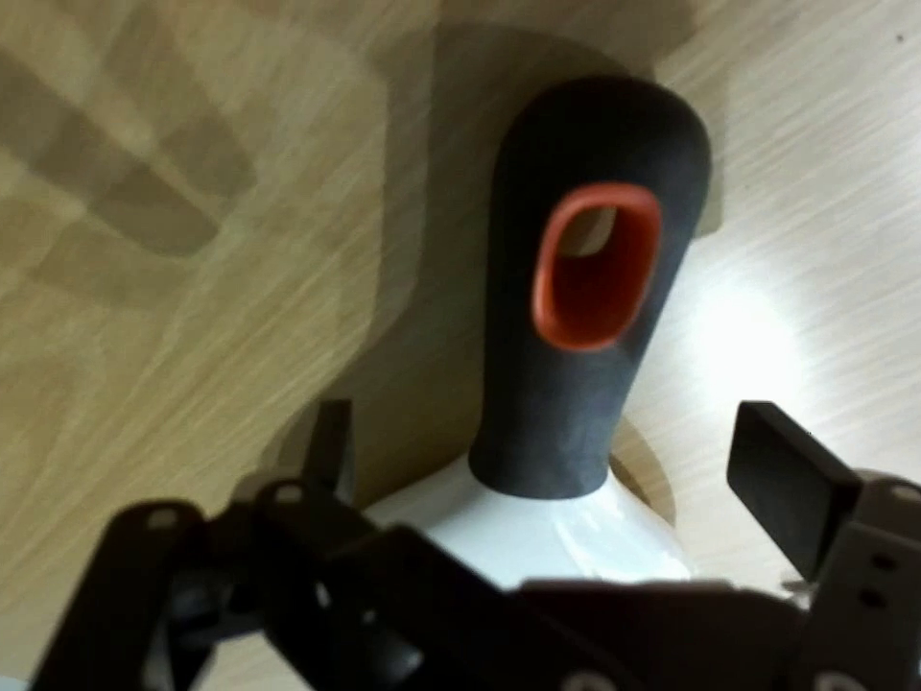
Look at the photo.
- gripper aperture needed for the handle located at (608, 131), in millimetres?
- 34 mm
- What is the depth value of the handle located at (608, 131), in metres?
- 0.11 m
